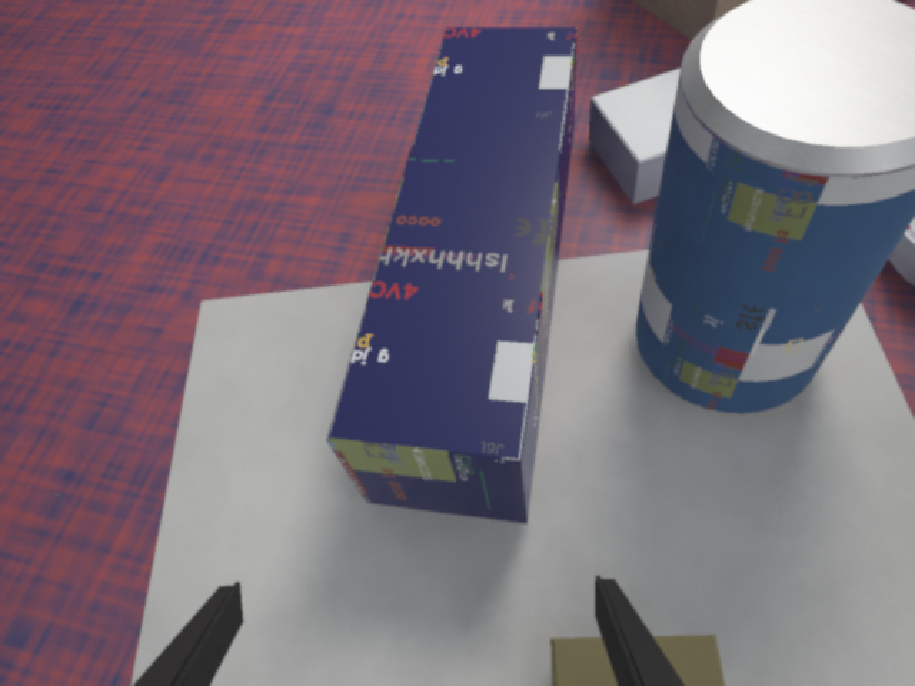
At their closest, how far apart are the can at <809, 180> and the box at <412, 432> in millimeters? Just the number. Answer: 32
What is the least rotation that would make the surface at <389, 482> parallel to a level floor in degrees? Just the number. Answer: 90
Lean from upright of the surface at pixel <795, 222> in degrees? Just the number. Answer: 0
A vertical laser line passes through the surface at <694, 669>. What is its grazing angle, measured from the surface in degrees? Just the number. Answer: 90
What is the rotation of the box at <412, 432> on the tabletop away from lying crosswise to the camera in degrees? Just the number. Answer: 80
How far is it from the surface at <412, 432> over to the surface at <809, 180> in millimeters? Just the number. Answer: 119
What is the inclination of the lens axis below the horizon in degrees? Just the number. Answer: 57
